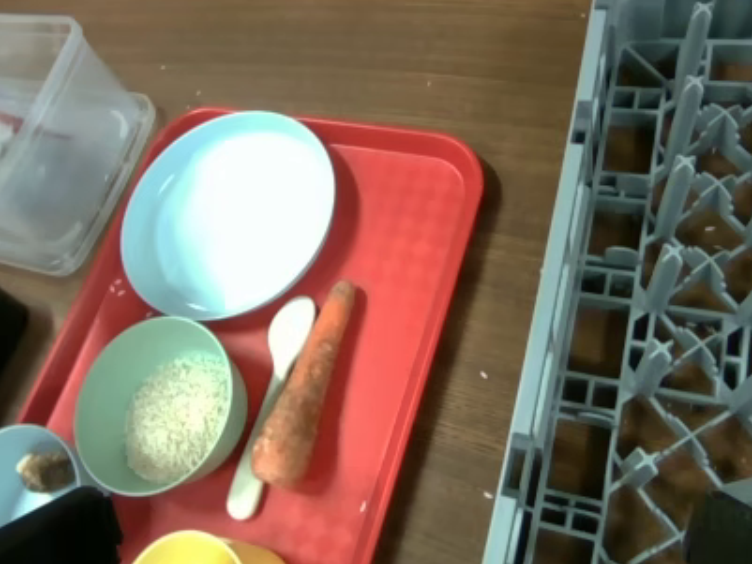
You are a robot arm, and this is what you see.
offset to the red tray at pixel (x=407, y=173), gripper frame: 0.4 centimeters right / 3.7 centimeters down / 39.2 centimeters forward
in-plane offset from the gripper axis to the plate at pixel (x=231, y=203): 14.0 centimeters left / 6.6 centimeters down
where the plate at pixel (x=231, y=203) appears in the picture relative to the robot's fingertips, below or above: above
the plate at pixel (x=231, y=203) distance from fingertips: 44.0 centimeters
